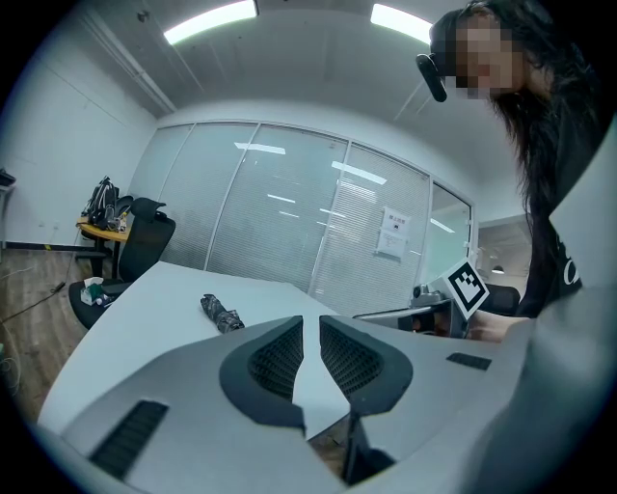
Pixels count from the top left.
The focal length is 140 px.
**Question:** Depth check: which is nearer the camera, pixel (253, 242) or the folded dark grey umbrella at (221, 314)?
**Answer:** The folded dark grey umbrella at (221, 314).

**Question:** Depth check: which is nearer the camera, pixel (190, 327) or pixel (249, 152)?
**Answer:** Pixel (190, 327).

**Question:** Compute the depth of pixel (435, 273) in camera coordinates.
**Answer:** 1.40 metres.

**Question:** distance from the folded dark grey umbrella at (221, 314) to pixel (253, 242)?
**Answer:** 1.00 metres.

**Question:** How far is pixel (426, 140) from pixel (249, 152)?
**Answer:** 2.35 metres.

**Question:** Pixel (211, 243) is how far from the camera?
**Answer:** 1.28 metres.

**Question:** Find the depth of pixel (426, 140).
**Answer:** 1.44 metres.

**Question:** Depth to pixel (379, 205), please.
**Answer:** 1.36 metres.

